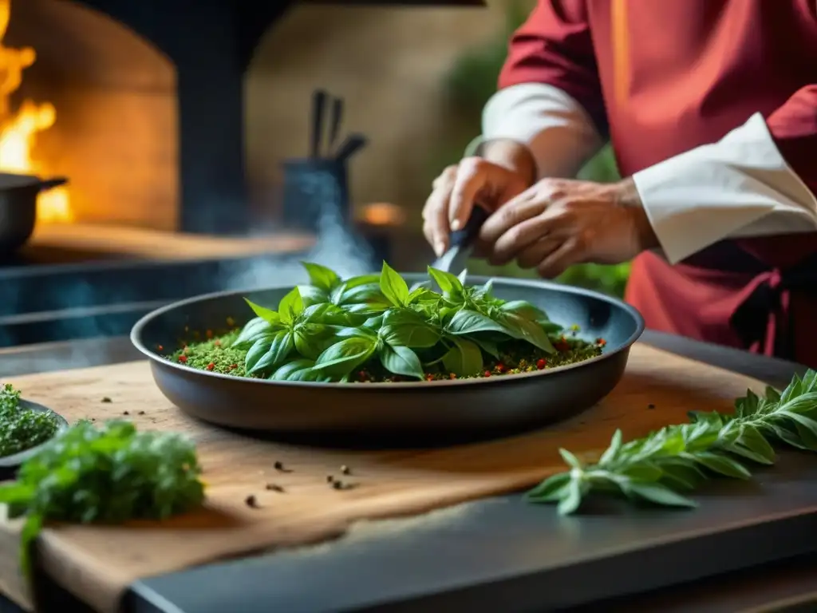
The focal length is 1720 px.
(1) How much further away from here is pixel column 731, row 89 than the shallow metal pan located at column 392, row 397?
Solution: Approx. 1.2 feet
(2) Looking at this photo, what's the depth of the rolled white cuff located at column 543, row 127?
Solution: Approx. 4.9 feet
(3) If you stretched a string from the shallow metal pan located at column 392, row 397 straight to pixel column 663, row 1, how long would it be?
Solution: Approx. 1.8 feet
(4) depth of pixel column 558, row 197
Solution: Approx. 4.1 feet
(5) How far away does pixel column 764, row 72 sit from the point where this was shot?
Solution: Approx. 4.4 feet
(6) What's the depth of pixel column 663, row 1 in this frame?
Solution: Approx. 4.6 feet
